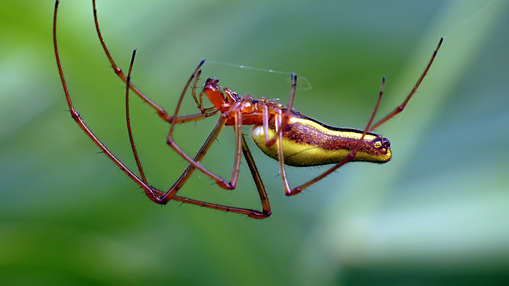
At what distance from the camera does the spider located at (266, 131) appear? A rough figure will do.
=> Estimated at 0.03 metres.
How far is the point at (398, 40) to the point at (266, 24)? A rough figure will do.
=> That's roughly 0.01 metres.
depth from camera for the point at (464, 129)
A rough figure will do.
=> That's 0.04 metres.
